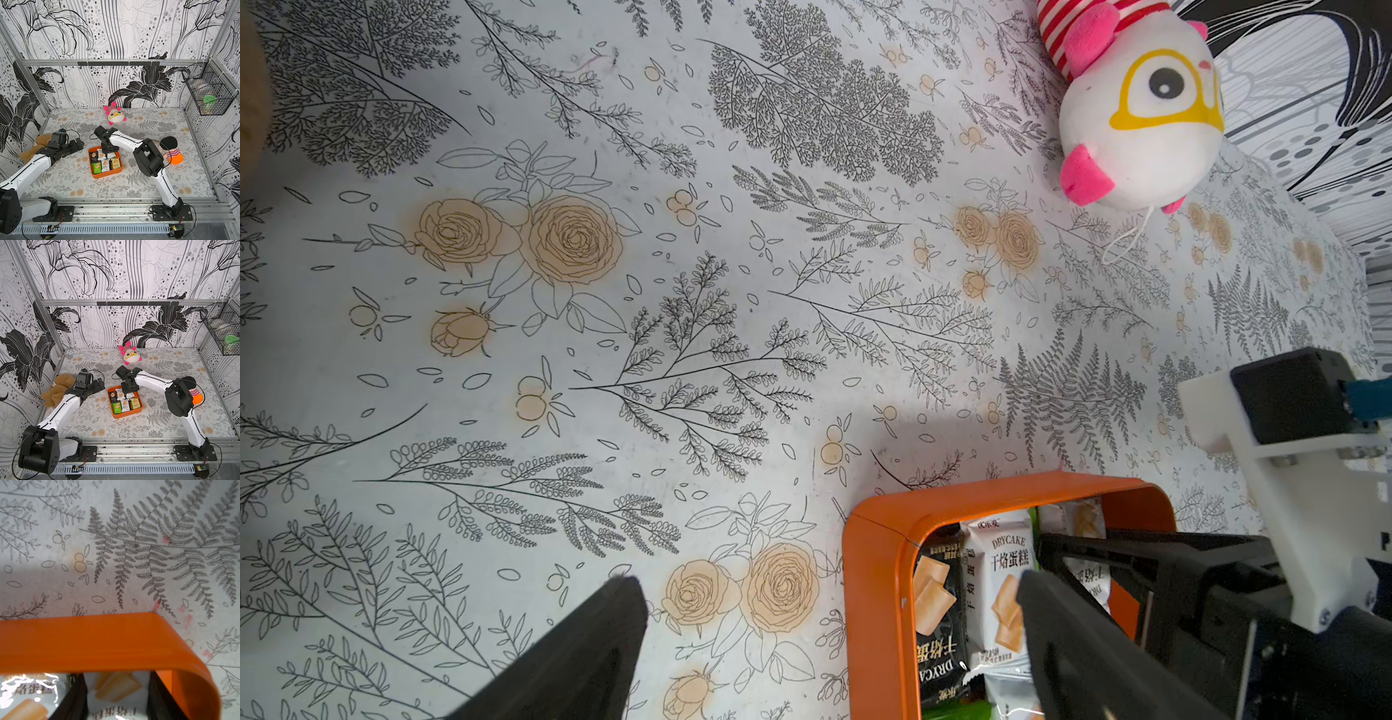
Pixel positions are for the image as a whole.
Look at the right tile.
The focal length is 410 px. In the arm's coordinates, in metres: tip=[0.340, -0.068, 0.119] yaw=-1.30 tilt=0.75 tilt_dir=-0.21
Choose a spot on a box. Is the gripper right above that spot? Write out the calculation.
Box: at (876, 591)
Spot straight below the gripper: (734, 514)
Gap right in the picture ≈ 0.057 m
Gap up in the picture ≈ -0.028 m
Picture right, in the arm's axes = (cos(yaw), sin(yaw)) = (cos(-1.30), sin(-1.30)) = (0.267, -0.964)
Picture up, in the arm's axes = (-sin(yaw), cos(yaw)) = (0.964, 0.267)
Move = gap right * picture right + gap up * picture up = 0.057 * (0.267, -0.964) + (-0.028) * (0.964, 0.267) = (-0.012, -0.062) m
Target = tip + move = (0.340, -0.068) + (-0.012, -0.062) = (0.328, -0.130) m
Distance to move = sqrt((-0.012)^2 + (-0.062)^2) = 0.063 m
Lined up (within 0.02 m)? 0.063 >= 0.02, so no
